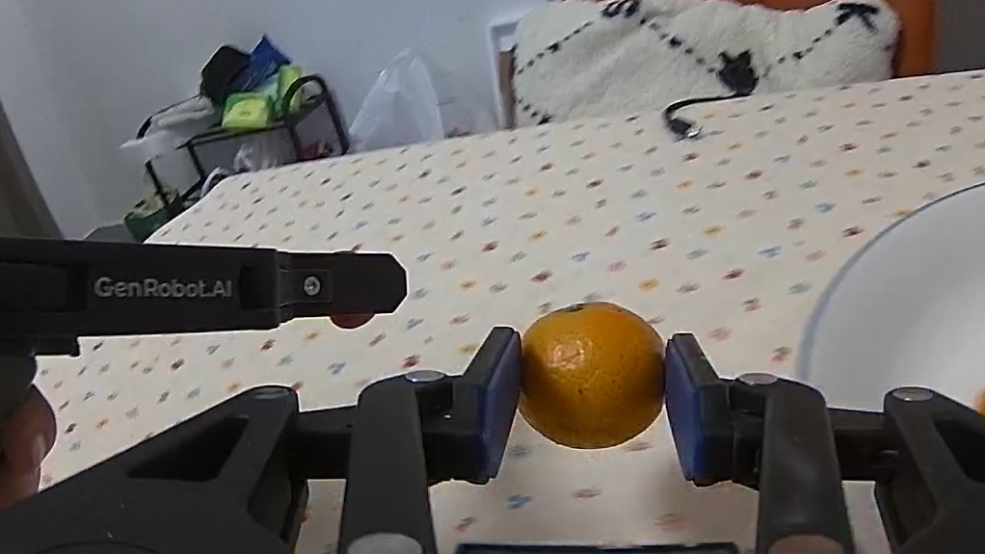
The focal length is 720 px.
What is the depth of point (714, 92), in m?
0.79
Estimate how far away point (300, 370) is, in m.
0.31
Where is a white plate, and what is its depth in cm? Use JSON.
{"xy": [939, 304], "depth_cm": 22.7}
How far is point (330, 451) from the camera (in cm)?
8.5
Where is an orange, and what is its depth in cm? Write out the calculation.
Pixel: (590, 356)
Edge pixels: (592, 303), (592, 447)
Size in pixels = 447 - 303 = 144 px
Physical size: about 2.9 cm
Distance = focal length * physical size / size in pixels = 720 * 2.9 / 144 = 14.5 cm
